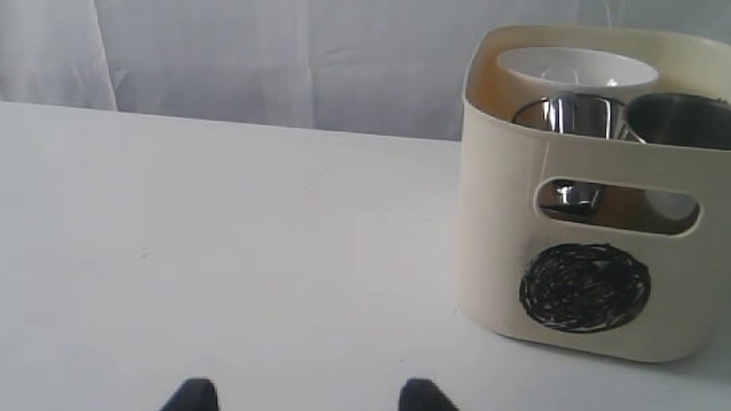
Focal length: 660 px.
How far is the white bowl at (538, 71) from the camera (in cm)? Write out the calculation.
Real size ≈ 12.9 cm
Edge pixels: (505, 81), (650, 67)
Size in the image = sqrt((650 - 505)^2 + (81 - 67)^2) = 146 px
Depth = focal length * real size / size in the image = 660 * 12.9 / 146 = 58.3 cm
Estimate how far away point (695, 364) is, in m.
0.437
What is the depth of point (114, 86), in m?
0.894
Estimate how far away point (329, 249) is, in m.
0.562
